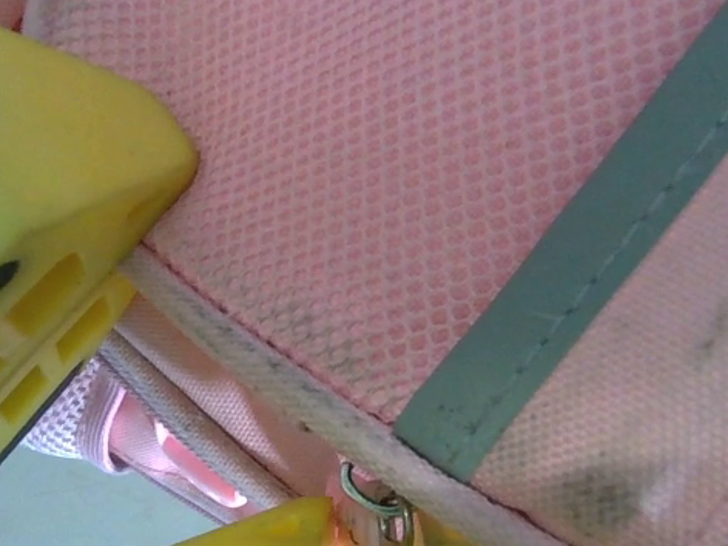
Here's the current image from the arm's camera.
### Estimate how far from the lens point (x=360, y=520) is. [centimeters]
8.3

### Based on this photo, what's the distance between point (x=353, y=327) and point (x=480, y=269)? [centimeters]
1.5

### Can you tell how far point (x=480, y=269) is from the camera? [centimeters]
6.4

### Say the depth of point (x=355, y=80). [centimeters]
7.1

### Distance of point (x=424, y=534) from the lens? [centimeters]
7.7

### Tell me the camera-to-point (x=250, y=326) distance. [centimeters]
6.8

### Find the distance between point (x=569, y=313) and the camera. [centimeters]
6.0

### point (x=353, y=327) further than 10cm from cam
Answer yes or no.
No

